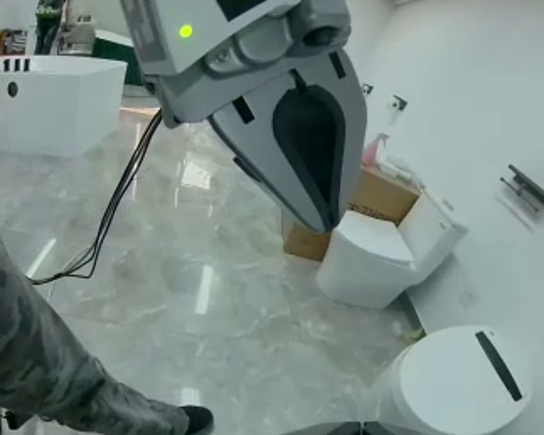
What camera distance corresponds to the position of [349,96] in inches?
6.39

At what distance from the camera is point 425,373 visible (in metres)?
0.550

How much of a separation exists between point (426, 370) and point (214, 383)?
76.6cm

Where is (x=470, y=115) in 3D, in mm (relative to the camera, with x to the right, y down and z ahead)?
(1251, -801, 1430)

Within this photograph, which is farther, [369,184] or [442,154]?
[442,154]

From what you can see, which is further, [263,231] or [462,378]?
[263,231]

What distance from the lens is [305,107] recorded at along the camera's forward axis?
171mm

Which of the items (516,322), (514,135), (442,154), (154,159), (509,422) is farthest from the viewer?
(154,159)

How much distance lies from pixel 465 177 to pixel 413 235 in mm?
537

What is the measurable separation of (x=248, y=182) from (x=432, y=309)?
5.602 feet

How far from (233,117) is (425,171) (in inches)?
77.76

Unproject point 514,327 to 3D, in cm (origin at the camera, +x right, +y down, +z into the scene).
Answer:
(103.2, 42.2, 69.7)

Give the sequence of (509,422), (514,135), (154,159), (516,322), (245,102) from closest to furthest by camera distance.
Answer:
1. (245,102)
2. (509,422)
3. (516,322)
4. (514,135)
5. (154,159)

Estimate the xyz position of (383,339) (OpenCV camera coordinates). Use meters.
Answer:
(0.592, 0.664, 1.203)

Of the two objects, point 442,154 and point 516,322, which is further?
point 442,154

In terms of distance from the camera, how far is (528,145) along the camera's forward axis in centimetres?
93.7

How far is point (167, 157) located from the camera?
7.338ft

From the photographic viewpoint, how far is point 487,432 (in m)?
0.369

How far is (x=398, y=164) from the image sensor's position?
1.648 metres

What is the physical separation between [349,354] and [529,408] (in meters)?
0.887

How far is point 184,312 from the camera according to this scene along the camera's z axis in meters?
1.094

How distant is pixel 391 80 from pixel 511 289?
9.422ft

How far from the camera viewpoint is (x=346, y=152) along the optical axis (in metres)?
0.169
